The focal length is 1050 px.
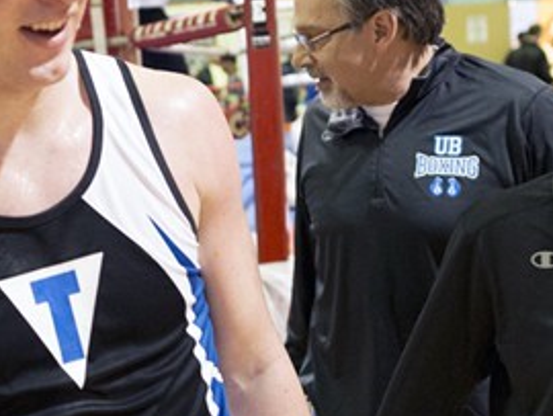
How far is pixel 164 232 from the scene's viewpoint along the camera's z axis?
1.05 meters

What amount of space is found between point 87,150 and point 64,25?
128mm

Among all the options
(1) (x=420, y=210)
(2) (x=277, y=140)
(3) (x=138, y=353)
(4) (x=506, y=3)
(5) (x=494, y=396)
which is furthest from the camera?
(4) (x=506, y=3)

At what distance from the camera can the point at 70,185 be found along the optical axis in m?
1.03

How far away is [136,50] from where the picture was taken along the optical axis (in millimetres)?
3154

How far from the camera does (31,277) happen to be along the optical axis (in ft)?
3.24

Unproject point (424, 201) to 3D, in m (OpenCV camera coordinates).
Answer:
(0.25, -0.01, 1.83)

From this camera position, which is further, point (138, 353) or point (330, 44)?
point (330, 44)

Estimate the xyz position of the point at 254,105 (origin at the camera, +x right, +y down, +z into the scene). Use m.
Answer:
(-0.05, -0.25, 2.54)

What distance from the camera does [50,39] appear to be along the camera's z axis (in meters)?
0.99

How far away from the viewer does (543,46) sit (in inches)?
405

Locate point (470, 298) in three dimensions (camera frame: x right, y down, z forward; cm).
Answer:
(25, 12, 140)

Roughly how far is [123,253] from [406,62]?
1011mm

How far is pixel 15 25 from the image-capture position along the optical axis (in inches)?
38.3

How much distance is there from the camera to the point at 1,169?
40.3 inches

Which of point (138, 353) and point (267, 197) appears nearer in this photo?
point (138, 353)

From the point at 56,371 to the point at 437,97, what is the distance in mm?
1104

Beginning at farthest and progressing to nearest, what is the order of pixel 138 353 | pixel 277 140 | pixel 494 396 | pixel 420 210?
pixel 277 140
pixel 420 210
pixel 494 396
pixel 138 353

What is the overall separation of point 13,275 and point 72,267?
58mm

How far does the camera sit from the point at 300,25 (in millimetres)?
1941

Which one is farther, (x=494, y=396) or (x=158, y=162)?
(x=494, y=396)

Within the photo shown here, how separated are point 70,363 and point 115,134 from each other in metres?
0.24

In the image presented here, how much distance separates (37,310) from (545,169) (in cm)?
112
